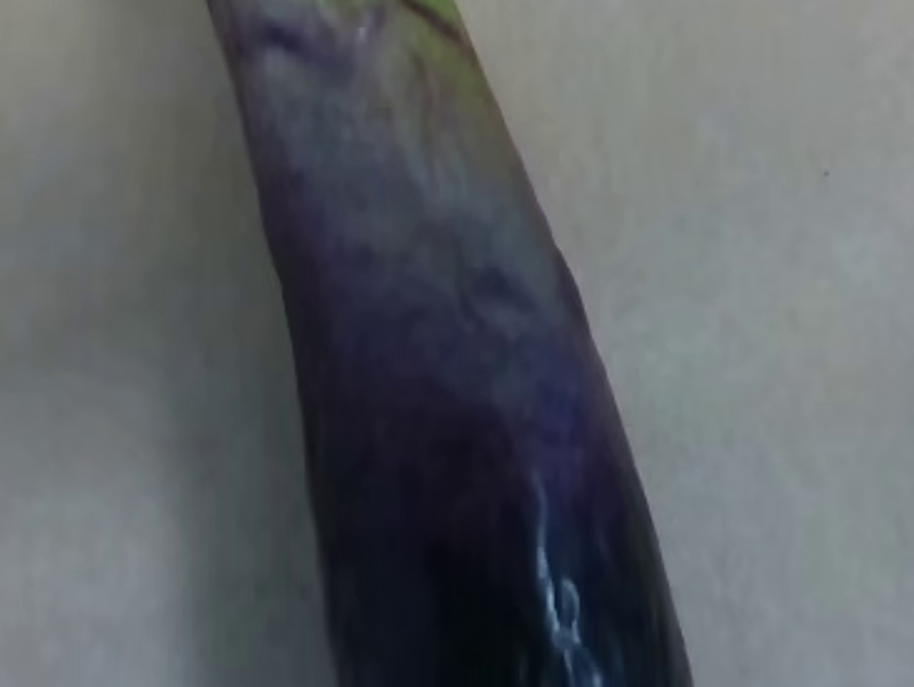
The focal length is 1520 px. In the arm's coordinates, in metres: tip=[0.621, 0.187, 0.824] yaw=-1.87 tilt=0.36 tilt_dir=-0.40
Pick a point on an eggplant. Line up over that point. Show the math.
Eggplant: at (500, 610)
Going straight down, the gripper lands at: (545, 387)
Gap right in the picture ≈ -0.007 m
Gap up in the picture ≈ -0.023 m
Picture right, in the arm's axes = (cos(yaw), sin(yaw)) = (cos(-1.87), sin(-1.87)) = (-0.295, -0.956)
Picture up, in the arm's axes = (-sin(yaw), cos(yaw)) = (0.956, -0.295)
Move = gap right × picture right + gap up × picture up = -0.007 × (-0.295, -0.956) + (-0.023) × (0.956, -0.295) = (-0.020, 0.013) m
Target = tip + move = (0.621, 0.187) + (-0.020, 0.013) = (0.601, 0.200) m
Distance to move = √((-0.020)² + 0.013²) = 0.024 m
Already lined up (within 0.02 m)? 0.024 ≥ 0.02, so no
